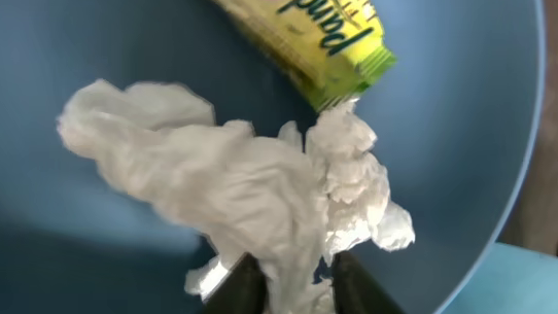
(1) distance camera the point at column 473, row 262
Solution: ~4.0 in.
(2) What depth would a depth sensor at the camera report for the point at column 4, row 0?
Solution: ~4.5 in.
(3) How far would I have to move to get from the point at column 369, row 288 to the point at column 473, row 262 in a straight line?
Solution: ~2.1 in.
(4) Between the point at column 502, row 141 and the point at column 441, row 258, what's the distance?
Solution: ~1.7 in.
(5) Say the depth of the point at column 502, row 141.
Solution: ~4.2 in.
